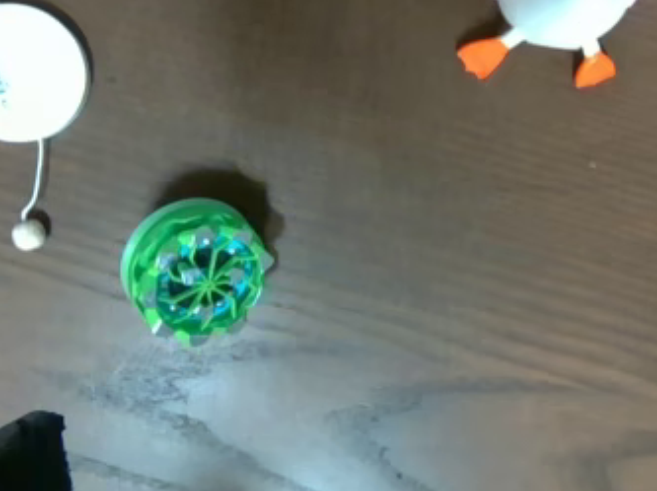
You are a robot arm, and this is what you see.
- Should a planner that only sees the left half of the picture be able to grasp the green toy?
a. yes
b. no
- a
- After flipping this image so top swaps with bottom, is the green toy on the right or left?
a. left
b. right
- a
